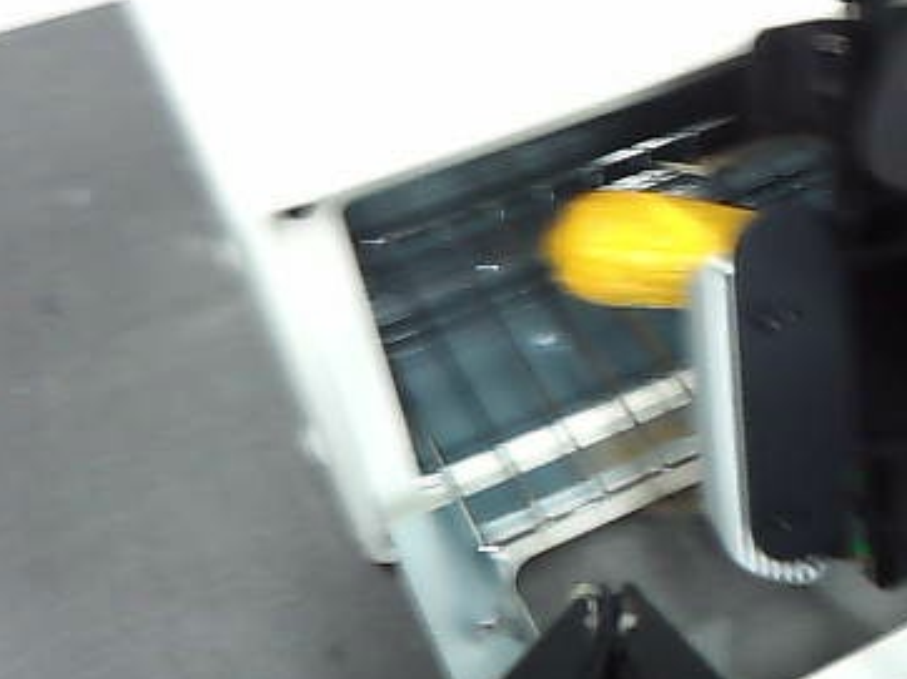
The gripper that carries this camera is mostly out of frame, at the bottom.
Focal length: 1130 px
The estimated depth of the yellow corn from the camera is 0.40 m.
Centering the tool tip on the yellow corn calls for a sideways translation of 0.01 m to the right.
